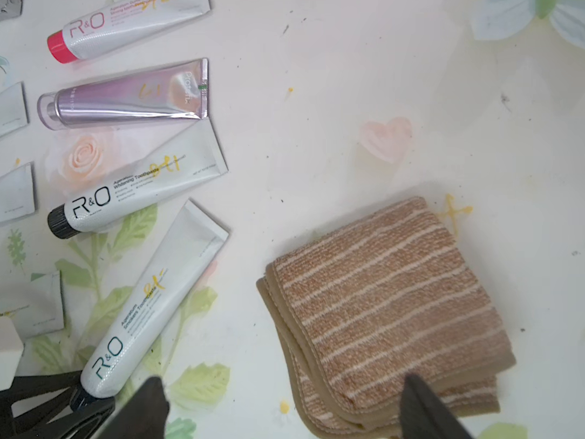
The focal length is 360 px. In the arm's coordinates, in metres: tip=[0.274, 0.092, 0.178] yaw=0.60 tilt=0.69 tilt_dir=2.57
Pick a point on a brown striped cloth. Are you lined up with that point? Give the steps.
Brown striped cloth: at (379, 305)
Where the gripper would land if lowered vertically: (358, 300)
Offset right in the picture ≈ 0.014 m
Offset up in the picture ≈ -0.002 m
Picture right, in the arm's axes = (cos(yaw), sin(yaw)) = (cos(0.60), sin(0.60)) = (0.825, 0.565)
Picture up, in the arm's axes = (-sin(yaw), cos(yaw)) = (-0.565, 0.825)
Move = offset right × picture right + offset up × picture up = 0.014 × (0.825, 0.565) + (-0.002) × (-0.565, 0.825) = (0.013, 0.006) m
Goal = tip + move = (0.274, 0.092) + (0.013, 0.006) = (0.287, 0.098) m
Distance to move = √(0.013² + 0.006²) = 0.014 m
Lined up (within 0.02 m)? 0.014 < 0.02, so yes
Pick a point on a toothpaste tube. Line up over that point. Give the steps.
Toothpaste tube: at (170, 3)
Where the gripper would land if lowered vertically: (358, 300)
Offset right in the picture ≈ -0.170 m
Offset up in the picture ≈ 0.242 m
Picture right, in the arm's axes = (cos(yaw), sin(yaw)) = (cos(0.60), sin(0.60)) = (0.825, 0.565)
Picture up, in the arm's axes = (-sin(yaw), cos(yaw)) = (-0.565, 0.825)
Move = offset right × picture right + offset up × picture up = -0.170 × (0.825, 0.565) + 0.242 × (-0.565, 0.825) = (-0.277, 0.104) m
Goal = tip + move = (0.274, 0.092) + (-0.277, 0.104) = (-0.003, 0.196) m
Distance to move = √((-0.277)² + 0.104²) = 0.296 m
Lined up already (within 0.02 m)? 0.296 ≥ 0.02, so no
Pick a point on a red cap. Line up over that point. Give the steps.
Red cap: at (55, 41)
Where the gripper would land if lowered vertically: (358, 300)
Offset right in the picture ≈ -0.289 m
Offset up in the picture ≈ 0.216 m
Picture right, in the arm's axes = (cos(yaw), sin(yaw)) = (cos(0.60), sin(0.60)) = (0.825, 0.565)
Picture up, in the arm's axes = (-sin(yaw), cos(yaw)) = (-0.565, 0.825)
Move = offset right × picture right + offset up × picture up = -0.289 × (0.825, 0.565) + 0.216 × (-0.565, 0.825) = (-0.360, 0.015) m
Goal = tip + move = (0.274, 0.092) + (-0.360, 0.015) = (-0.086, 0.107) m
Distance to move = √((-0.360)² + 0.015²) = 0.360 m
Lined up already (within 0.02 m)? 0.360 ≥ 0.02, so no
